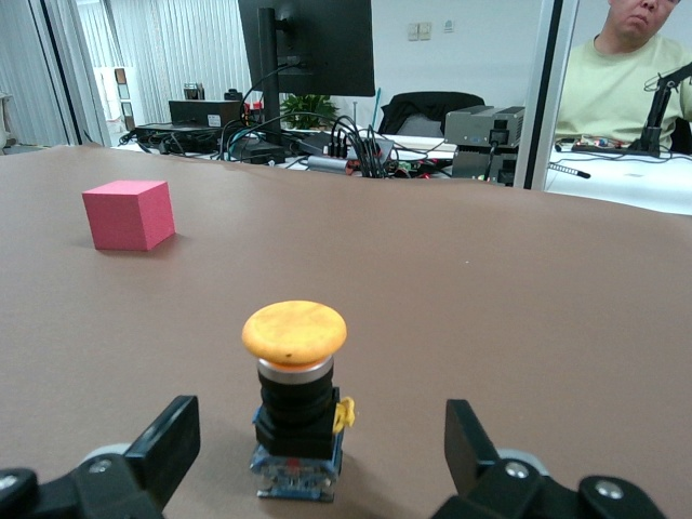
* **depth at the button seen at (x=294, y=400):** 14.9 centimeters
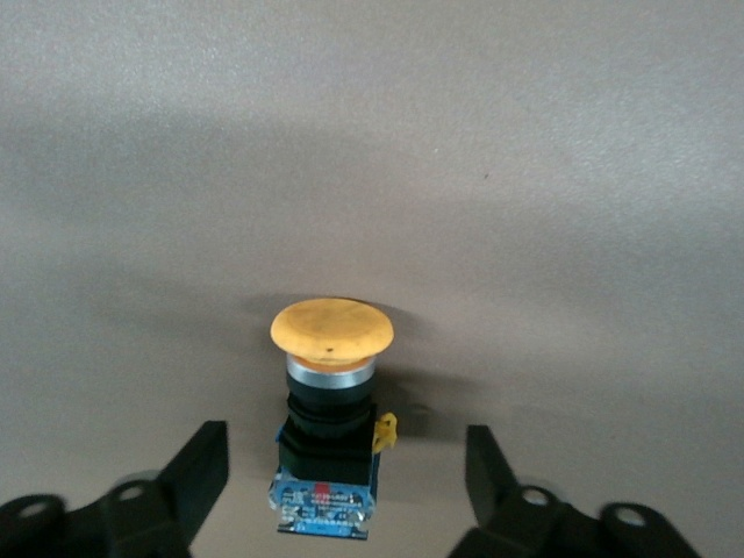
* **depth at the button seen at (x=330, y=408):** 14.3 centimeters
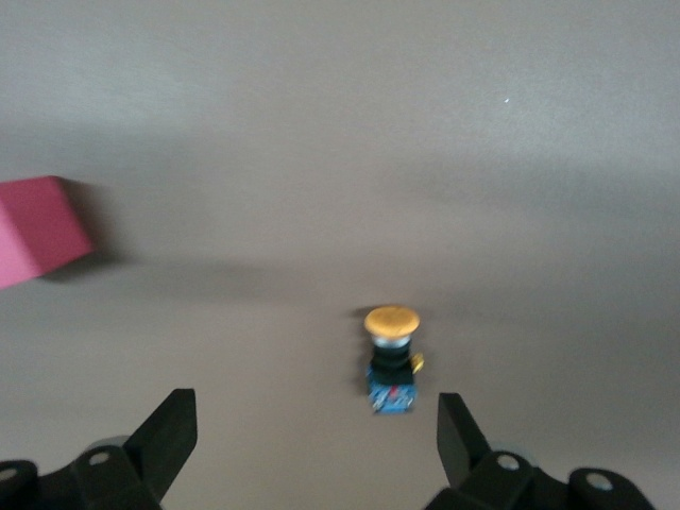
* **depth at the button seen at (x=390, y=362):** 30.7 centimeters
